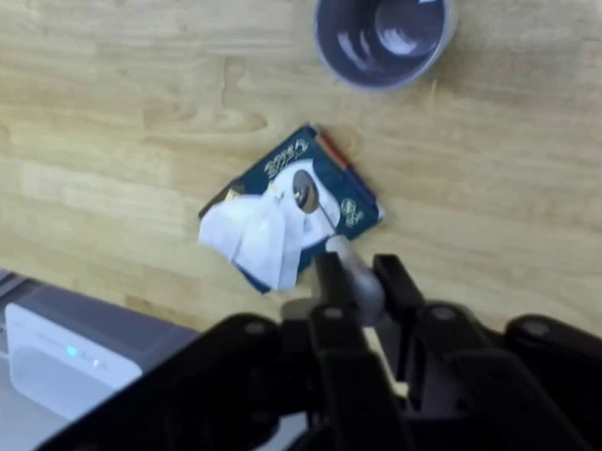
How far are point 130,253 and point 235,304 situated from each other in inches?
5.80

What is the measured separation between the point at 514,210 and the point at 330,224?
0.157 meters

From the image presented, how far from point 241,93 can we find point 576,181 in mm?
303

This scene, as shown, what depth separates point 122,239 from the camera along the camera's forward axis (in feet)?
2.170

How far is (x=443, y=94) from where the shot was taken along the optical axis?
1.554ft

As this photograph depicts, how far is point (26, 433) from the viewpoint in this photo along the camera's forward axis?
3.934 feet

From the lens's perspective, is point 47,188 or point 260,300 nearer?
point 260,300

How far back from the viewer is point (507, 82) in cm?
45.3

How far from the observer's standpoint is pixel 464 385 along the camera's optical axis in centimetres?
10.0

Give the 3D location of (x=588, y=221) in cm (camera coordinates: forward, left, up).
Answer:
(46.8, -23.1, 0.3)

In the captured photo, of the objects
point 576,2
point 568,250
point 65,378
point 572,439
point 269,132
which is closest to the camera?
point 572,439

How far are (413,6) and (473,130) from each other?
0.373 feet

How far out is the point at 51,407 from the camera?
1196mm

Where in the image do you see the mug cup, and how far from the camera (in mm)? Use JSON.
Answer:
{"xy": [382, 24], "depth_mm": 445}

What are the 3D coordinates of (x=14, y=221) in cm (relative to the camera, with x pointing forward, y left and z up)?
(72.1, 38.6, 0.6)

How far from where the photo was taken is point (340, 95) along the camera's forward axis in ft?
1.656

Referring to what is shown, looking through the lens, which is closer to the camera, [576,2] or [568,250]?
[576,2]

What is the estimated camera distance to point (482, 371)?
0.334ft
